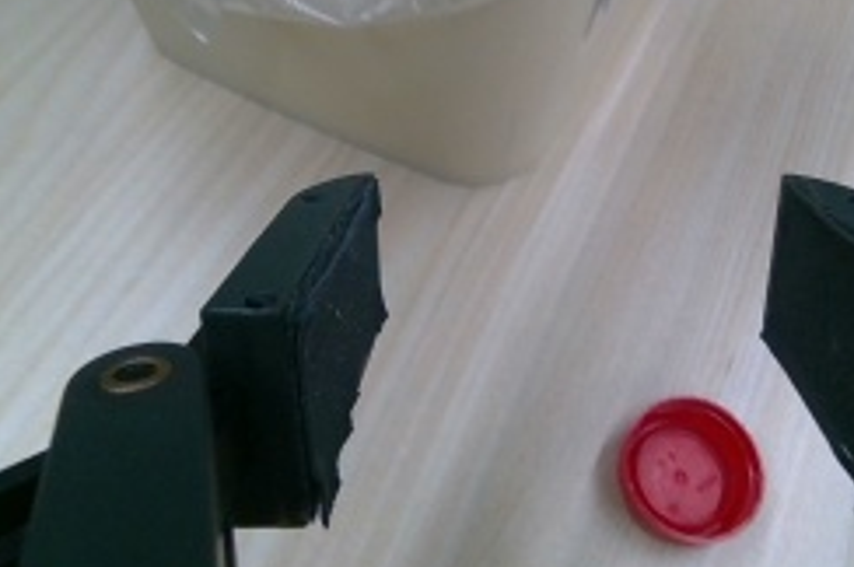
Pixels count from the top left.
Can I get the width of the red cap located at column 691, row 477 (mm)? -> 34 millimetres
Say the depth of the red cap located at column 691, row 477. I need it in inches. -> 7.2 inches
